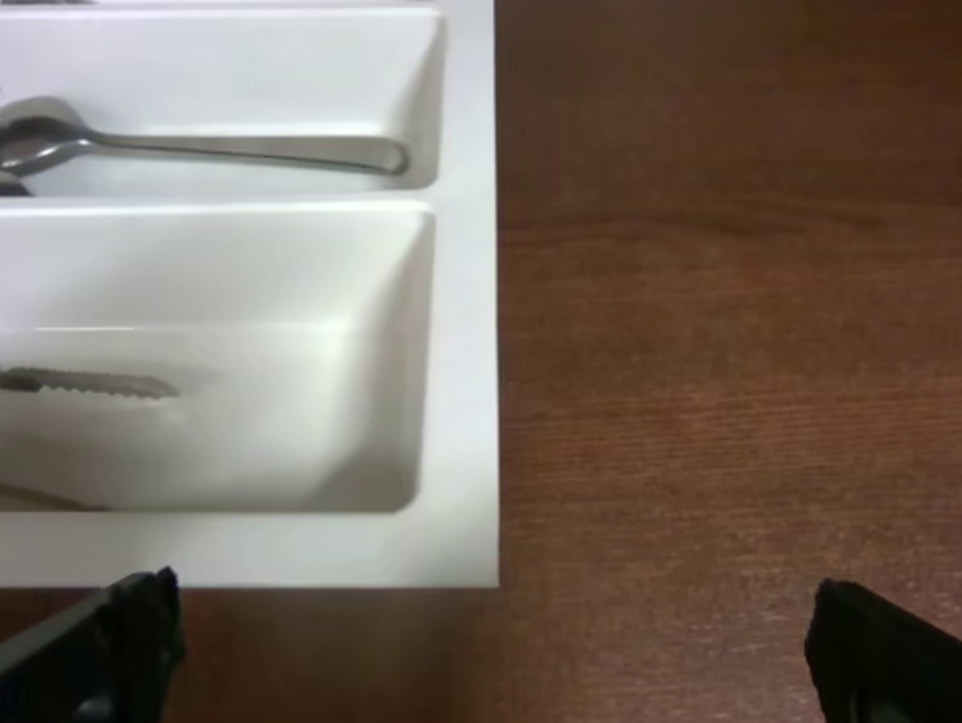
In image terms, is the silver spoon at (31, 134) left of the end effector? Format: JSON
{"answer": true}
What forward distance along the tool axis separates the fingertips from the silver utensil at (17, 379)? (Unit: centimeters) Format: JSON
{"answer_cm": 13.0}
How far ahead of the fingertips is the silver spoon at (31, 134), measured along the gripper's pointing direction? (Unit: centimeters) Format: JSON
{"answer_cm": 20.5}
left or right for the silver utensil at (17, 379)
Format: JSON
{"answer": "left"}
